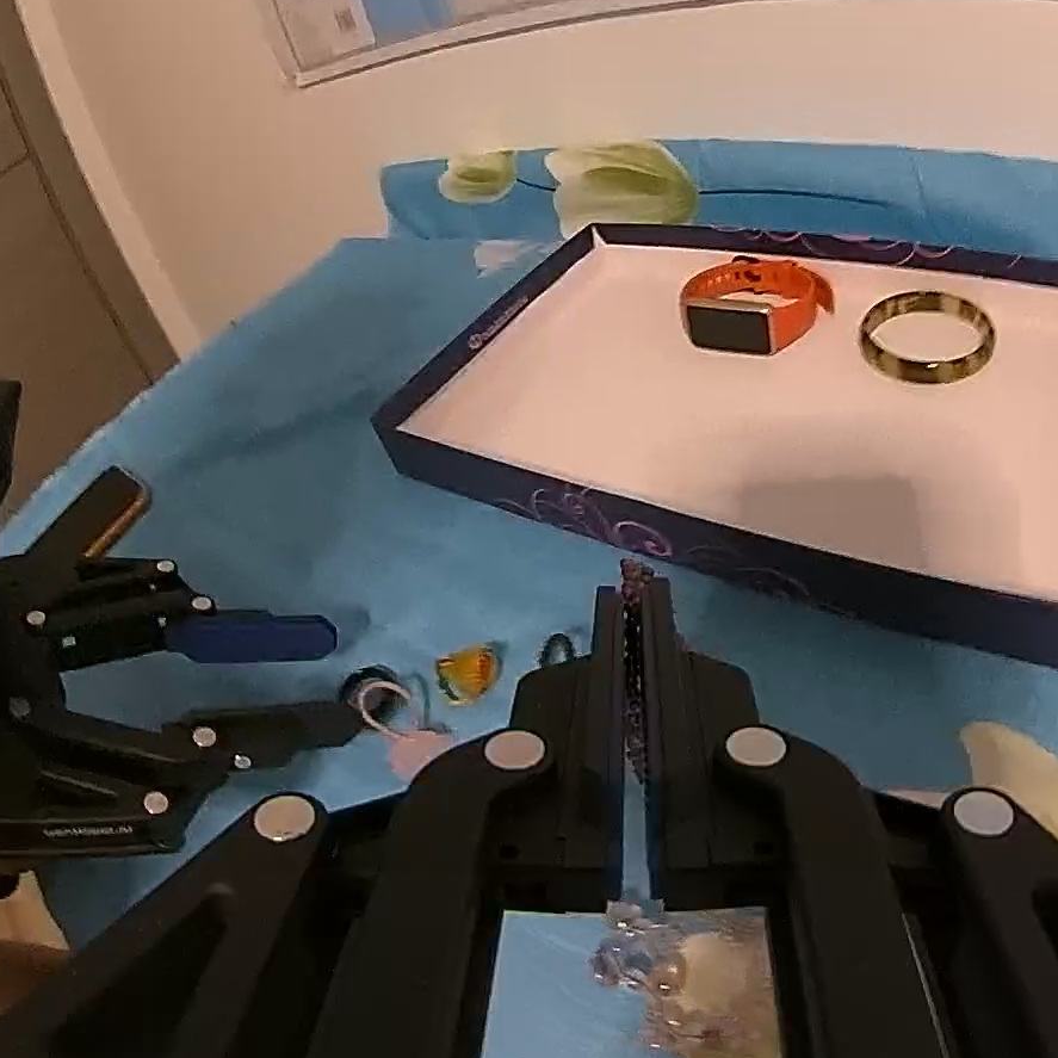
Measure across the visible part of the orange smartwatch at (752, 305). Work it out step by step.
Real size ~ 6.9 cm
Edge pixels: (682, 299), (828, 312)
Apparent size = sqrt((828 - 682)**2 + (312 - 299)**2) = 147 px
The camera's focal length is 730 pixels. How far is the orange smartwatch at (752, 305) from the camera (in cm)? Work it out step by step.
Depth = focal length * real size / apparent size = 730 * 6.9 / 147 = 34.3 cm
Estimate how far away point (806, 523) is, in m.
0.248
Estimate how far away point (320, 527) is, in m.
0.311
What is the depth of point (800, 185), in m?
0.407
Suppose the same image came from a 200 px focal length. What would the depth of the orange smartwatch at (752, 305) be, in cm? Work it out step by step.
Depth = focal length * real size / apparent size = 200 * 6.9 / 147 = 9.4 cm
